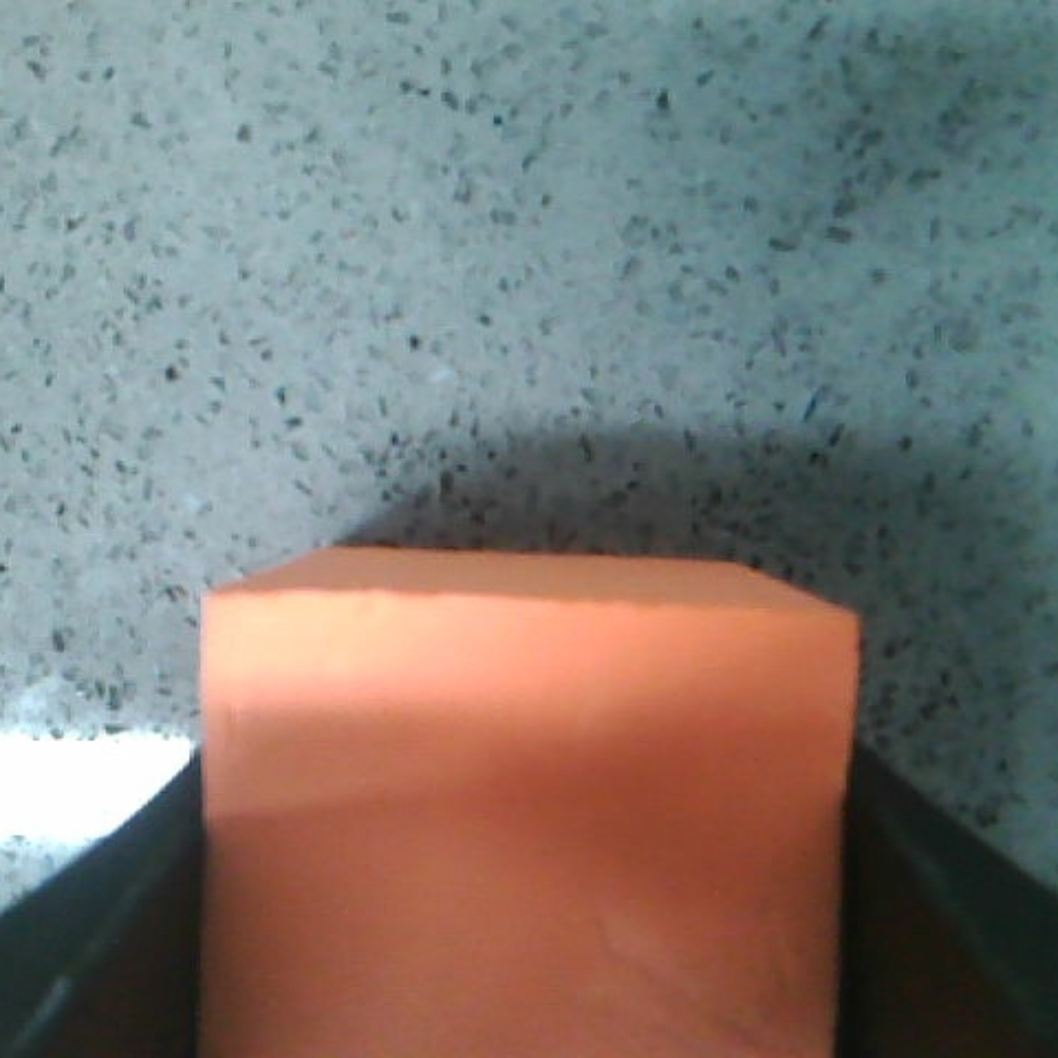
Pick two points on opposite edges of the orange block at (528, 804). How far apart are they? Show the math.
True size: about 5.6 cm
Edge pixels: (205, 802), (839, 806)
Apparent size = sqrt((839 - 205)^2 + (806 - 802)^2) = 634 px
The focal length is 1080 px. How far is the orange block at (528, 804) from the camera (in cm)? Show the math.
Depth = focal length * true size / apparent size = 1080 * 5.6 / 634 = 9.5 cm
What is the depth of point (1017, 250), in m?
0.157
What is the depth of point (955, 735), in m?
0.157
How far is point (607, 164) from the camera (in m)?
0.157
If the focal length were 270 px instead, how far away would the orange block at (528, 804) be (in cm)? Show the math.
Depth = focal length * true size / apparent size = 270 * 5.6 / 634 = 2.4 cm
